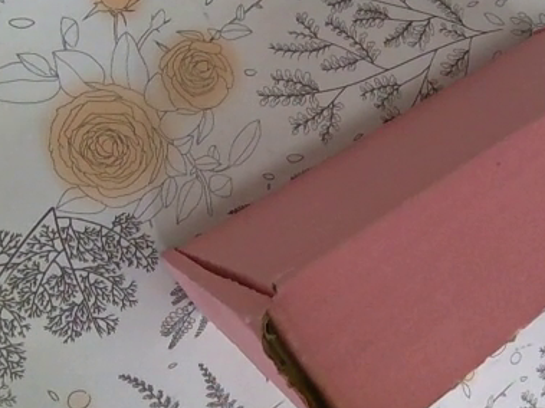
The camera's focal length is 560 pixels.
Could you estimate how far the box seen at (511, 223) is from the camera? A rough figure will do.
94 millimeters.
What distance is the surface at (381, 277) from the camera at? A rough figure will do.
88 millimeters.
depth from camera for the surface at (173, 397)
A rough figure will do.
210 millimeters.
